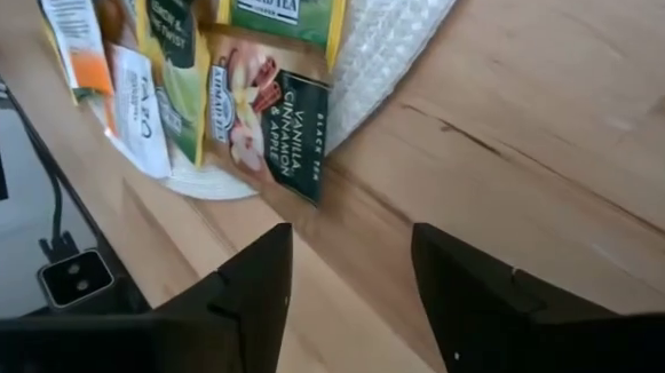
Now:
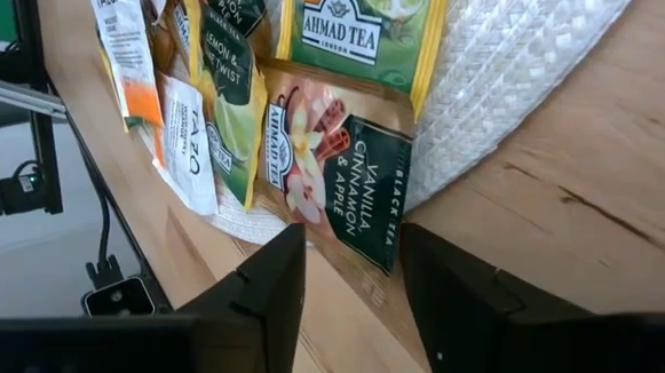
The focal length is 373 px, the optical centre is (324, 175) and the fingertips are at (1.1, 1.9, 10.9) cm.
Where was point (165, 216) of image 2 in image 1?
[120, 188]
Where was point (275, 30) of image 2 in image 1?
out of view
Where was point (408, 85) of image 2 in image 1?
[323, 41]
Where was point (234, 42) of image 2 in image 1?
[177, 9]
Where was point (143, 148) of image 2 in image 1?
[94, 119]
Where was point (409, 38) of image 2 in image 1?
[322, 0]
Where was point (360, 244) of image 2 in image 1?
[294, 183]
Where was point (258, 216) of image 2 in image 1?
[208, 174]
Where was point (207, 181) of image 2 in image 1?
[159, 144]
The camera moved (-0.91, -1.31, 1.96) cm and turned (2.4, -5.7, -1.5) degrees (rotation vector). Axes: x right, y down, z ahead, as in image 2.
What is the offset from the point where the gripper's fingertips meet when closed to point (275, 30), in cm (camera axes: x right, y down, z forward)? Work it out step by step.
Same point in image 1: out of view, so can't triangulate
Estimated depth ≈ 13.1 cm
Right of the camera = (x - centre x) × depth / focal length = (275 - 324) × 13.1 / 373 = -1.7 cm
Down from the camera = (y - centre y) × depth / focal length = (30 - 175) × 13.1 / 373 = -5.1 cm
Offset = (right, down, depth) - fingertips = (-1.7, -5.1, 13.1) - (1.1, 1.9, 10.9) = (-2.8, -7.0, 2.2) cm
Between the fingers? no
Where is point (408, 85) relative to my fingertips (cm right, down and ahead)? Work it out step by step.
Same point in image 1: (323, 41)
Lens distortion: small
Corrected for the turn = (323, 41) rotated by (-2.4, 5.7, 1.5) degrees = (363, 58)
Shift in x = 363 - 408 = -45 px
Pixels from centre = 363 - 324 = 39 px
Depth = (focal length × move right - pixels from centre × move ahead) / shift = (373 × (-0.91) - 39 × 1.96) / (-45) = (-339.43 - 76.44) / (-45) = -415.87 / (-45) = 9.2 cm
Right of the camera = (x - centre x) × depth / focal length = (408 - 324) × 9.2 / 373 = 2.1 cm
Down from the camera = (y - centre y) × depth / focal length = (85 - 175) × 9.2 / 373 = -2.2 cm
Offset = (right, down, depth) - fingertips = (2.1, -2.2, 9.2) - (1.1, 1.9, 10.9) = (1.0, -4.1, -1.7) cm
Between the fingers? no
